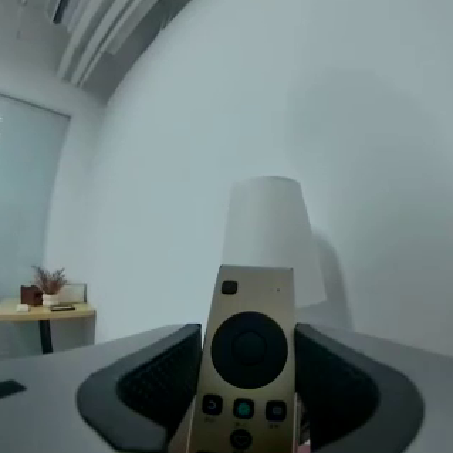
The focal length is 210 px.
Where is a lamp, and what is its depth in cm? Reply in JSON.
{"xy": [267, 227], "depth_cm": 26.6}
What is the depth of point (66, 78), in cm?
154.6
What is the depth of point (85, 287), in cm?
132.1
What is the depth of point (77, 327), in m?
1.327
